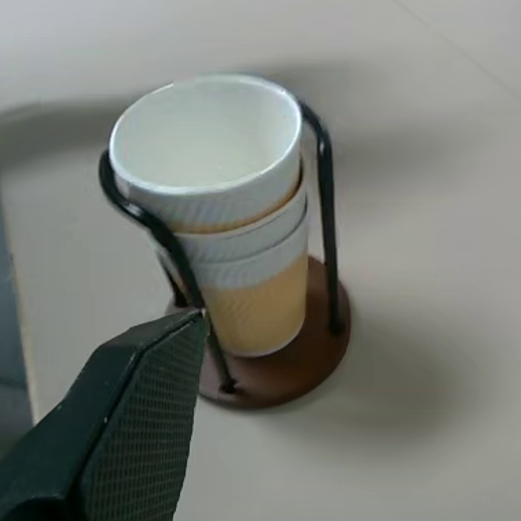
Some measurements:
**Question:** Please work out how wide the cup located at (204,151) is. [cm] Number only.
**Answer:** 6.7

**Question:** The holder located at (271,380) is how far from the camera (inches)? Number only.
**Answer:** 10.9

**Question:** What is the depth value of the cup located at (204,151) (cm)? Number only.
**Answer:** 21.5

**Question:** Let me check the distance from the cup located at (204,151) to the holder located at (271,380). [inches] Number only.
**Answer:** 4.8

